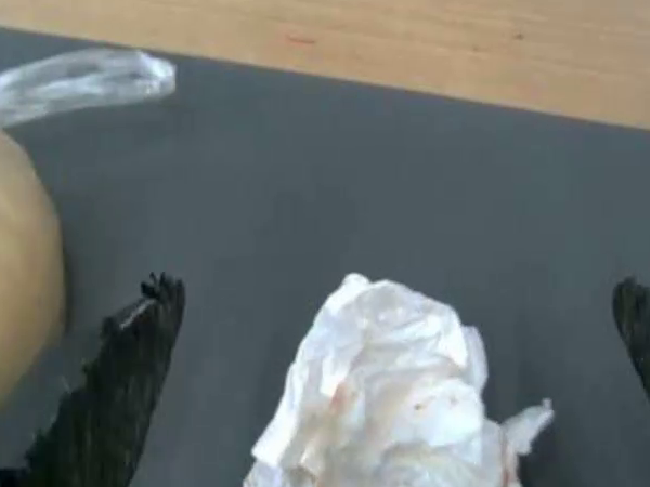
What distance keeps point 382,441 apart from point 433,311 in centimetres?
2.7

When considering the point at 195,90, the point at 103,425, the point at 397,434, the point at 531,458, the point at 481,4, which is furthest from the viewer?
the point at 481,4

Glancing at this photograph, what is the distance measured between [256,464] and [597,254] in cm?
12.4

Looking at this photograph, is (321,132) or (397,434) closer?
(397,434)

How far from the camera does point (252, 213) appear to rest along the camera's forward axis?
0.182 m

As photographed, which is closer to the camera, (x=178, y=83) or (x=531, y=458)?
(x=531, y=458)

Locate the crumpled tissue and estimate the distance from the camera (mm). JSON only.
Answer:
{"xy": [401, 459], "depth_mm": 108}

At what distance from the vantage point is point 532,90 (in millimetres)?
227

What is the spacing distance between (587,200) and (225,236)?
0.129m

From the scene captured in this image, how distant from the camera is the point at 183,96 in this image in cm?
21.6

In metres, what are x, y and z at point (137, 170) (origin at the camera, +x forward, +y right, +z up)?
(0.192, -0.066, 0.019)

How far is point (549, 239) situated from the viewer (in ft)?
0.579

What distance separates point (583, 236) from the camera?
0.583ft

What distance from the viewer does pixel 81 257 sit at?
0.170 metres

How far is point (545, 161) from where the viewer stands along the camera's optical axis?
0.653 ft

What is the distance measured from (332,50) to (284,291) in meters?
0.111

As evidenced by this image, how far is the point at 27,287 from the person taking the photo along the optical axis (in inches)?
5.49

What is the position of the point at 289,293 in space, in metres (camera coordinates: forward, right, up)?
(0.163, -0.011, -0.012)
